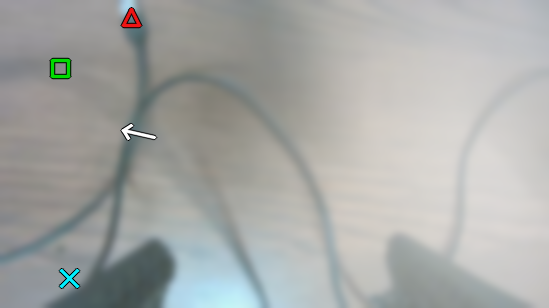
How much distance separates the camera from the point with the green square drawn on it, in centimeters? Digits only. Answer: 20.0
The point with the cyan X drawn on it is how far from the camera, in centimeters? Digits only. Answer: 18.7
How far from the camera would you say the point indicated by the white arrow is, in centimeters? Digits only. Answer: 20.4
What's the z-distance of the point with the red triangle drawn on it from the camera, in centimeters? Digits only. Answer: 21.2
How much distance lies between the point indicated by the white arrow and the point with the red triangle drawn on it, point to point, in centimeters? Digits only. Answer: 8.8
